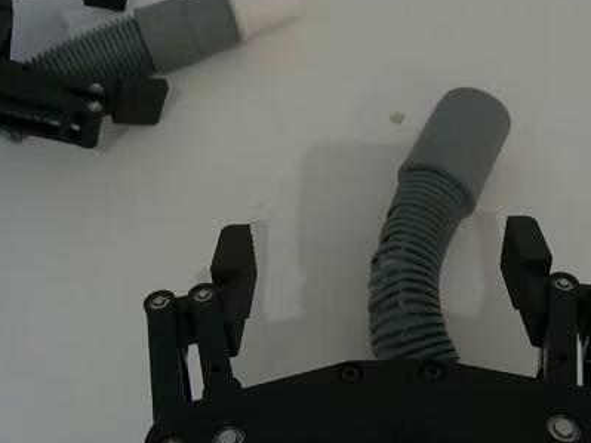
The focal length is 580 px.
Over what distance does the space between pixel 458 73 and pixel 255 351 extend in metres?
0.162

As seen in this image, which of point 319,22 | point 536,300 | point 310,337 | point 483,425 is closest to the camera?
point 483,425

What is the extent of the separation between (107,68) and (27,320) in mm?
107

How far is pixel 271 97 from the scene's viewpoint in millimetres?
271

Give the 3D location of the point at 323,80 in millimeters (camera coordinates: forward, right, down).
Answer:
(275, 14, -68)

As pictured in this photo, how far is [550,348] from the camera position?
0.135m

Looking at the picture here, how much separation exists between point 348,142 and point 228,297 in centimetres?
11.6

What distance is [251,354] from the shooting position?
209 mm

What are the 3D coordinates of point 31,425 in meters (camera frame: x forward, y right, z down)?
(0.203, -0.084, 0.065)

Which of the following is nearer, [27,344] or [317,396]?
[317,396]

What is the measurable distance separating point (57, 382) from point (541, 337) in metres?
0.158

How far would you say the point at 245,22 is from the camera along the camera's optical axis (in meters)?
0.281

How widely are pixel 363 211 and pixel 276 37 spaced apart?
0.368 feet

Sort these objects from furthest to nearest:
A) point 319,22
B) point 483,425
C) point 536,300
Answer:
point 319,22 > point 536,300 > point 483,425

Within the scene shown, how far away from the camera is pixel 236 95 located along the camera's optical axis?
273mm

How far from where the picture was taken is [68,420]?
0.203 meters

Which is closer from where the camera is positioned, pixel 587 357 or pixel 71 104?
pixel 587 357

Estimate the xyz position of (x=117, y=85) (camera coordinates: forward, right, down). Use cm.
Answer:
(25.1, -7.5, -5.8)

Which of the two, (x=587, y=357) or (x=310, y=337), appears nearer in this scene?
(x=587, y=357)

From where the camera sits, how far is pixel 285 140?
257 millimetres

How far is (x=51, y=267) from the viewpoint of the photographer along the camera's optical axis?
23.3 centimetres

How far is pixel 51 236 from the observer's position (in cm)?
24.0

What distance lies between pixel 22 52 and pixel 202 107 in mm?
103
